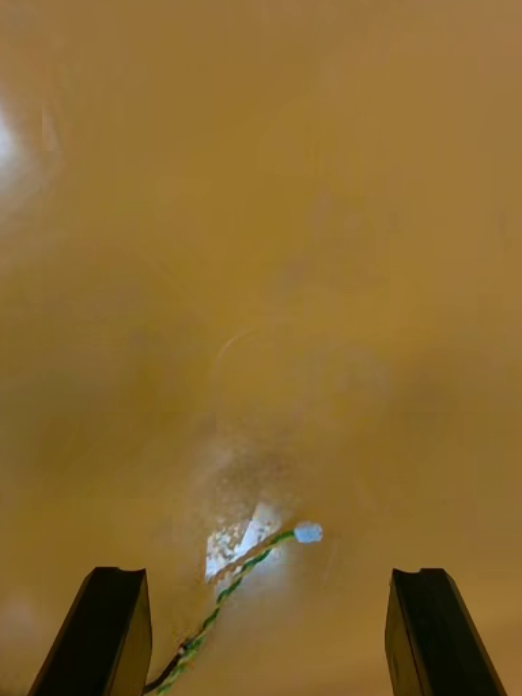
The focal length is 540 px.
the surface at (129, 25) z distance from camera (cm) = 9.1
front-most of the surface at (44, 524), the surface at (341, 99) = surface at (341, 99)
the surface at (488, 29) distance from the surface at (44, 524) (cm) = 14.5
the surface at (146, 360) z distance from camera (cm) = 11.8
the surface at (488, 29) or the surface at (203, 627) nearer camera = surface at (488, 29)
distance from camera to the surface at (235, 403) (cm) = 12.1
